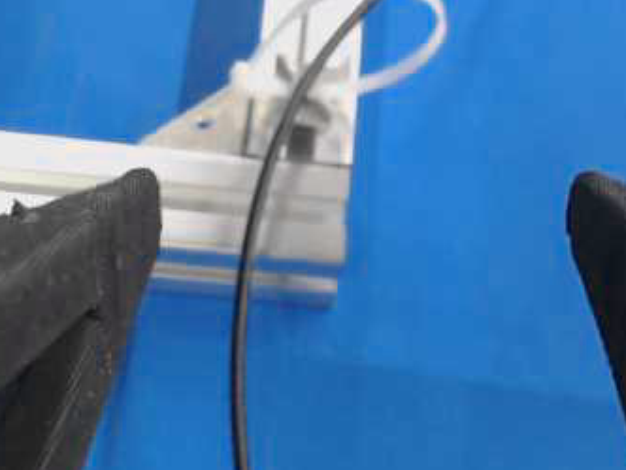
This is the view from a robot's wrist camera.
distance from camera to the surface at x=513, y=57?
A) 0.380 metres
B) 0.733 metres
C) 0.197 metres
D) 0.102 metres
A
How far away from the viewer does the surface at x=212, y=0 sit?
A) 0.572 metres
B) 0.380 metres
B
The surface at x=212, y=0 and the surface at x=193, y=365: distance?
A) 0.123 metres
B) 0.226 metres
A
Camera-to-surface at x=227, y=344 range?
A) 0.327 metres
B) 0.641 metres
A
